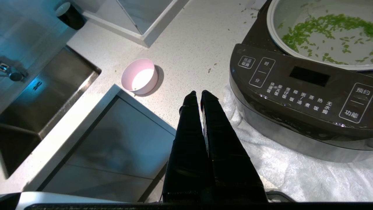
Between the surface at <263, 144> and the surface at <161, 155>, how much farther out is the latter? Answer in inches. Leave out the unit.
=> 30.7
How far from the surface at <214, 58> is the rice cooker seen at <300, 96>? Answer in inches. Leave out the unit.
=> 13.9
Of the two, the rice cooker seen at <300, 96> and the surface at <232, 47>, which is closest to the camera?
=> rice cooker seen at <300, 96>
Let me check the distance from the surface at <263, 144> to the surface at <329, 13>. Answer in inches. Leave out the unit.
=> 12.1
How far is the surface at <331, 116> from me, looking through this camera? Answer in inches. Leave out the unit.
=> 8.3
